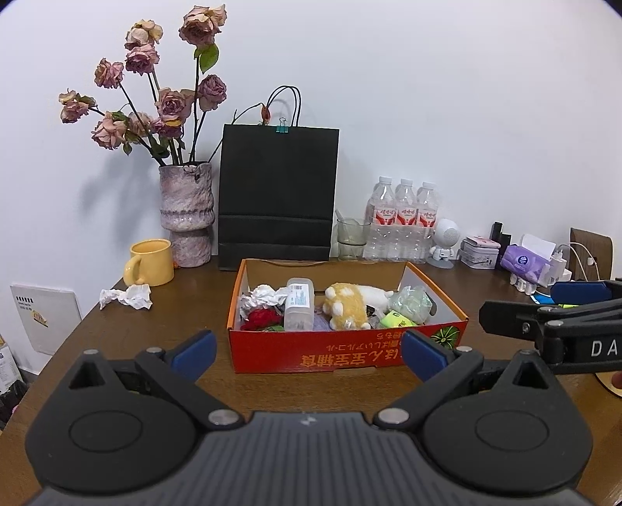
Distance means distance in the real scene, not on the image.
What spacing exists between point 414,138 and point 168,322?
28.56 inches

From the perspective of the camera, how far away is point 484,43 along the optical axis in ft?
1.924

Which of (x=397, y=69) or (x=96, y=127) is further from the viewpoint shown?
(x=397, y=69)

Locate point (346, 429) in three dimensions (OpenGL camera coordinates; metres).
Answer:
(0.008, -0.037, -0.055)

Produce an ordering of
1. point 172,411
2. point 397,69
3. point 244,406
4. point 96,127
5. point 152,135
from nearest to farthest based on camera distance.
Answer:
point 172,411
point 244,406
point 96,127
point 152,135
point 397,69

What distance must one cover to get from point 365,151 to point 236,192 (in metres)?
0.346

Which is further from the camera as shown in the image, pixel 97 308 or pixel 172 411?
pixel 97 308

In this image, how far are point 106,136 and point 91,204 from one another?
1.248ft

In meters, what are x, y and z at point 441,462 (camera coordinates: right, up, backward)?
(0.026, -0.039, -0.042)

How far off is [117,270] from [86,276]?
0.458 ft

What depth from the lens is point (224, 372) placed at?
1.152 feet

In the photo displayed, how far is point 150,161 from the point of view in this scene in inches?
25.71

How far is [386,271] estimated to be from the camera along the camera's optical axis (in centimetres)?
57.6

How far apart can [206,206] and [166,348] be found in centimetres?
34.7

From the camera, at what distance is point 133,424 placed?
4.9 cm

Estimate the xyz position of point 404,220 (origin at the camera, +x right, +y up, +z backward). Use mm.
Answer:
(248, 106, -725)

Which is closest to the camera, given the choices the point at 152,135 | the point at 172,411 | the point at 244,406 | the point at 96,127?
the point at 172,411

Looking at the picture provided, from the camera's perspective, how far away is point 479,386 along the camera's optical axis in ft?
0.257

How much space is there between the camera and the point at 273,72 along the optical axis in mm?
607

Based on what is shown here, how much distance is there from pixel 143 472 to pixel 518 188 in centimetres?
108.8

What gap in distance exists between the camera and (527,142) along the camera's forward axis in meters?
0.718

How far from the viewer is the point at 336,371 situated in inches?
14.53

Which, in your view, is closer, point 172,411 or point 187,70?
point 172,411
